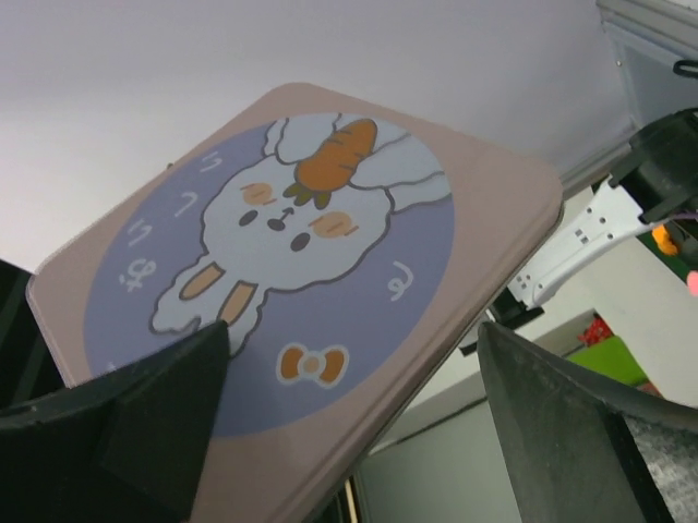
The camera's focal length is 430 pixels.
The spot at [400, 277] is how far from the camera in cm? 14.9 cm
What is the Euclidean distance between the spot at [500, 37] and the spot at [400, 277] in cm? 56.4 cm
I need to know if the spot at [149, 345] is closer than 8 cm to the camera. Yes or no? no
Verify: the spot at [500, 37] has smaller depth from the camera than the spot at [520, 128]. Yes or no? yes
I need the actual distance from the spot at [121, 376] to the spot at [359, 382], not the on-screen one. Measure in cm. 6.9 cm
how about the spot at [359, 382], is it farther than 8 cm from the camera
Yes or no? yes
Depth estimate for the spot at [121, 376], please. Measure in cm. 8.9 cm
